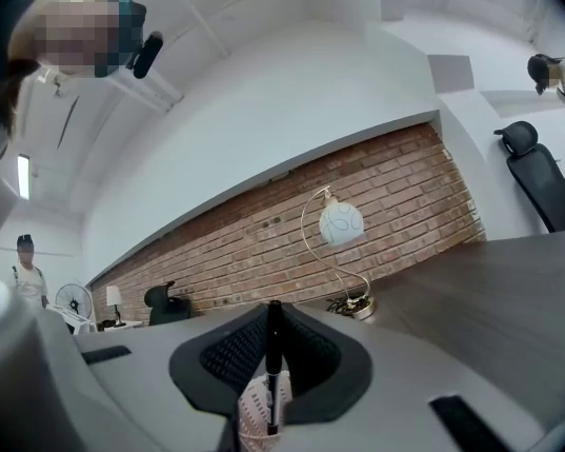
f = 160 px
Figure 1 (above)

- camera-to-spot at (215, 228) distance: 99.2 cm
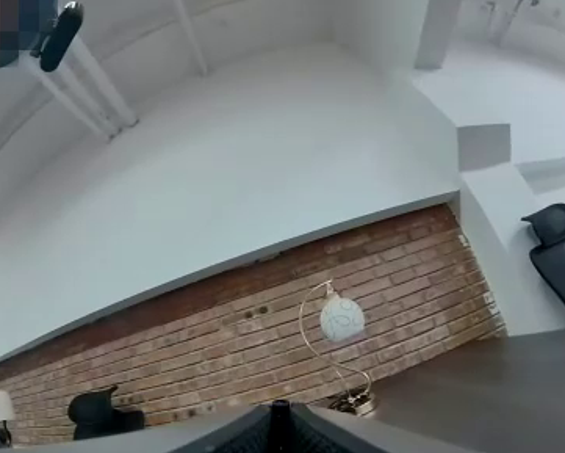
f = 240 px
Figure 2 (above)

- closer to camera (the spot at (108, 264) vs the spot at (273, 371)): the spot at (273, 371)
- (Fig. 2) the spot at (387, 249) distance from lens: 107.7 cm
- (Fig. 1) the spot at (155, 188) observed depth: 109.7 cm
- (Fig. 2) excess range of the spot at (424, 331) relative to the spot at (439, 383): 36.8 cm
